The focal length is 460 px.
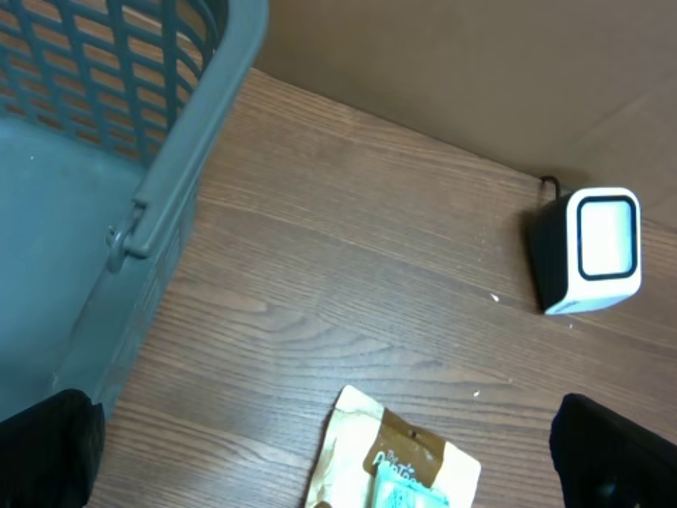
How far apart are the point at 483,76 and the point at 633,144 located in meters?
0.18

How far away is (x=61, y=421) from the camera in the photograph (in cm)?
8.4

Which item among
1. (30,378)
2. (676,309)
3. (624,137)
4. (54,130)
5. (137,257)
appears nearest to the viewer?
(137,257)

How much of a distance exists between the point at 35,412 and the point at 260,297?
14.69 inches

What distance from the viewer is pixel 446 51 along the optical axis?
449 mm

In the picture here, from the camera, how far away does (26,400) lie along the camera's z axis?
1.181 feet

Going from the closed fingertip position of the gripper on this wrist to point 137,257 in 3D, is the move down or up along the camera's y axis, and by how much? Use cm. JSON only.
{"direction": "up", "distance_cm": 3.3}

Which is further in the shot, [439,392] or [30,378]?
[439,392]

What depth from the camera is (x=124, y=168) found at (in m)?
0.43

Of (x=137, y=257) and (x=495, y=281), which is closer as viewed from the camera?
(x=137, y=257)

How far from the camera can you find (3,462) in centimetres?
7.0

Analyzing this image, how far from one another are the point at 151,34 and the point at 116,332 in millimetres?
196

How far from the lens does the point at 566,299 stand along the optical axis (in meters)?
0.48

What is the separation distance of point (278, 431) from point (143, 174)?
0.27m

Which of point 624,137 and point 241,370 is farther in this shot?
point 624,137

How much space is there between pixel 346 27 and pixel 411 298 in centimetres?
28.2

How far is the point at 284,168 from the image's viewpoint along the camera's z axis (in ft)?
1.64

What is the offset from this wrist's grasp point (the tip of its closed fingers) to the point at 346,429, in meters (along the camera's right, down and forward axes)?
(0.012, 0.126, 0.322)

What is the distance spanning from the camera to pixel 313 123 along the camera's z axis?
0.53 metres

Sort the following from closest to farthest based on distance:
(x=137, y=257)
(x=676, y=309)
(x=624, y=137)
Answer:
(x=137, y=257), (x=624, y=137), (x=676, y=309)

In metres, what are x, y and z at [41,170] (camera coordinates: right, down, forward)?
(-0.277, -0.078, 0.411)

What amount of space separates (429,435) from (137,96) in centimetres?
39.2

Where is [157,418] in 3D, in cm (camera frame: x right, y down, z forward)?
(-16.1, 14.5, 39.6)

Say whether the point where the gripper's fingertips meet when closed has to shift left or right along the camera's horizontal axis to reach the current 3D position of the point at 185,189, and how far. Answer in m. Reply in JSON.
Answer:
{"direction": "left", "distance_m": 0.053}

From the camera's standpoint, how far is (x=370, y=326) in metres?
0.47

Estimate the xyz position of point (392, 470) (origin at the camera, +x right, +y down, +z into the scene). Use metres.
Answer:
(0.047, 0.191, 0.405)

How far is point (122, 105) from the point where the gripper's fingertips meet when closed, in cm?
34.2
